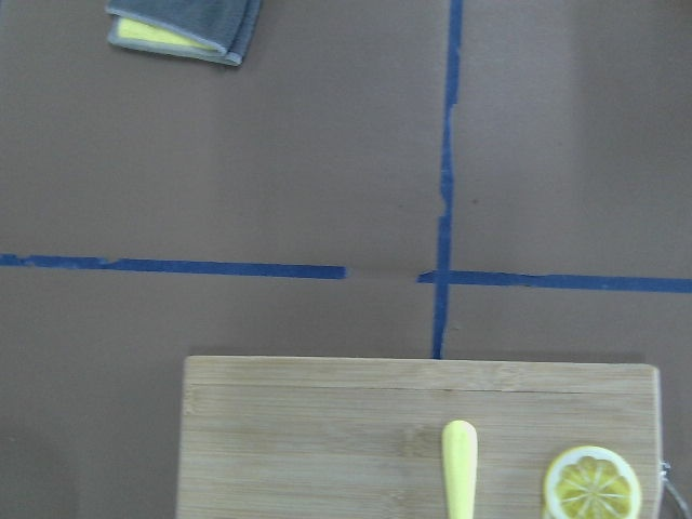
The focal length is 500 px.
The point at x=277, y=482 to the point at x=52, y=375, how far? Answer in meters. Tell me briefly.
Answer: The point at x=277, y=482 and the point at x=52, y=375 are 0.205 meters apart.
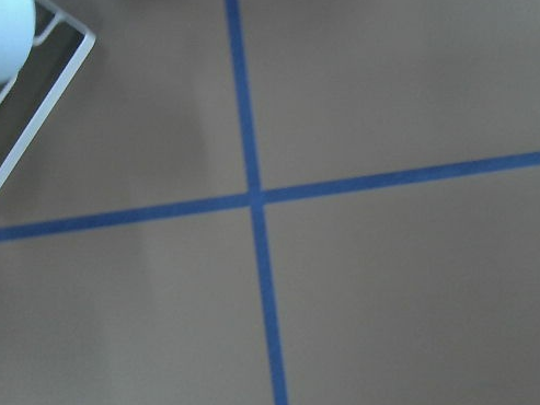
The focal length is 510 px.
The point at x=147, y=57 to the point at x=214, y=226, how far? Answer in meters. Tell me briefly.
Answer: The point at x=147, y=57 and the point at x=214, y=226 are 0.128 meters apart.
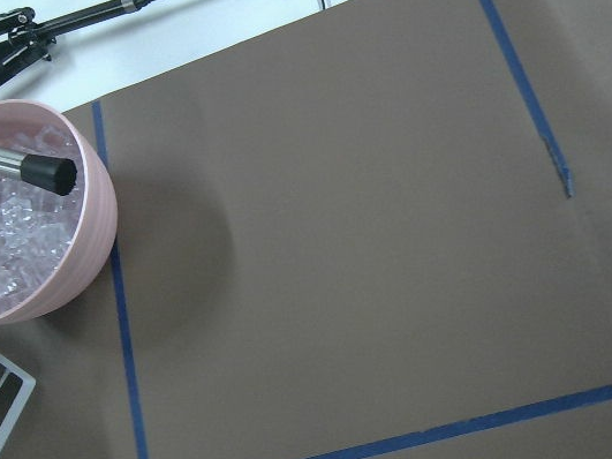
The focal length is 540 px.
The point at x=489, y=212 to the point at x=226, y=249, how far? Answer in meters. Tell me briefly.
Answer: The point at x=489, y=212 and the point at x=226, y=249 are 0.227 meters apart.
